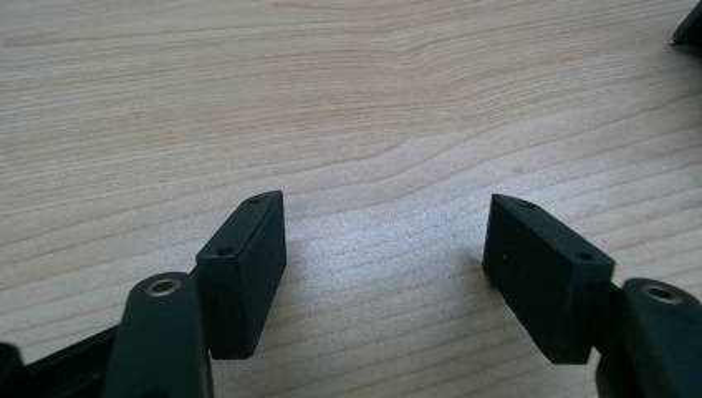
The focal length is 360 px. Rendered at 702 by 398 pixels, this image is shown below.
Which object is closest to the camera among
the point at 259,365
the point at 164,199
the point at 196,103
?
the point at 259,365

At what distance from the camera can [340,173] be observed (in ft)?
0.41

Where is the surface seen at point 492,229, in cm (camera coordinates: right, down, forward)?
(3.6, 0.8, 9.0)

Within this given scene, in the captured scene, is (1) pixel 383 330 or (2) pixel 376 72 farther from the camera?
(2) pixel 376 72

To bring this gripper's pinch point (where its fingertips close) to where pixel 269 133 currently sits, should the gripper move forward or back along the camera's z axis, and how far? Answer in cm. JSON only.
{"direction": "forward", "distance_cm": 2.0}

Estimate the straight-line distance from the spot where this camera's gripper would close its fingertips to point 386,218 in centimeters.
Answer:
0.4

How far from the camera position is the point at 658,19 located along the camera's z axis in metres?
0.17

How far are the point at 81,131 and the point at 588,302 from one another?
0.541ft

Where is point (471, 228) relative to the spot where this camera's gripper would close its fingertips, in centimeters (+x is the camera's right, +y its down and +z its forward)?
(2.9, 0.2, 0.2)

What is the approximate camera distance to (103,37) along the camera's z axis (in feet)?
0.52

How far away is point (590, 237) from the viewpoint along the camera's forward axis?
0.375 ft

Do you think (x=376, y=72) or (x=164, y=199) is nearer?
(x=164, y=199)

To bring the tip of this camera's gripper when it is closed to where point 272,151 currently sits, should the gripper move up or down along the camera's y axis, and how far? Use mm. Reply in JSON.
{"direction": "up", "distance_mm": 24}

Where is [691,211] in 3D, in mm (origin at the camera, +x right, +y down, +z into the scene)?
(114, 4, 119)

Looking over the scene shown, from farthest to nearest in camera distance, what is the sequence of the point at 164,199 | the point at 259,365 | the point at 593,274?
the point at 164,199 → the point at 259,365 → the point at 593,274

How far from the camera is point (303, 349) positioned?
0.316 ft

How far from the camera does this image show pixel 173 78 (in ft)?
0.48

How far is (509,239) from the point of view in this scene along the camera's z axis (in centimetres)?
8.3

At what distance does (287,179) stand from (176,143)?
0.04 m

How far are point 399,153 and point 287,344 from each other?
0.07 m

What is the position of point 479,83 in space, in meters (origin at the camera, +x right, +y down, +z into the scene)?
(0.053, -0.048, 0.148)

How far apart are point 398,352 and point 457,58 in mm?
122

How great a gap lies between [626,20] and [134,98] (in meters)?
0.22

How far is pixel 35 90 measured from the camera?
143 millimetres

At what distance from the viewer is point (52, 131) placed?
5.22 inches
